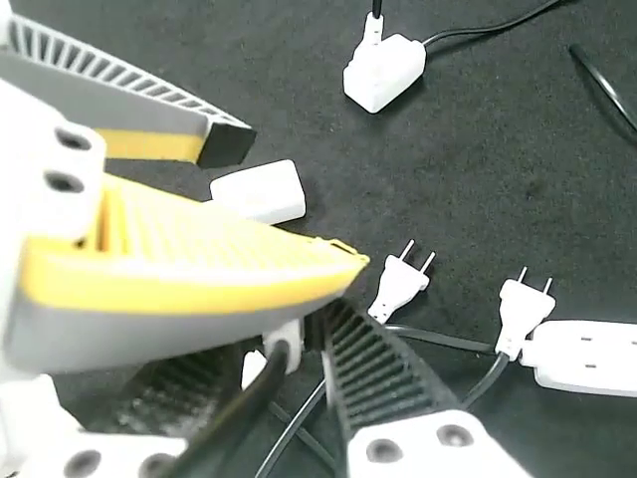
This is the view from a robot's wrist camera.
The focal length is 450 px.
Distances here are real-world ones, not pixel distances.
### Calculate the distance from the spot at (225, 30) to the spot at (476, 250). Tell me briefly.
Roughly 9.3 in in a straight line.

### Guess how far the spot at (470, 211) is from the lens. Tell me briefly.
Roughly 9.9 in from the viewpoint.

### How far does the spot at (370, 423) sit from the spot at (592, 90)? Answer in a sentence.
I'd say 11.2 in.

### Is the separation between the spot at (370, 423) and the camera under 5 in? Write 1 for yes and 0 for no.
1

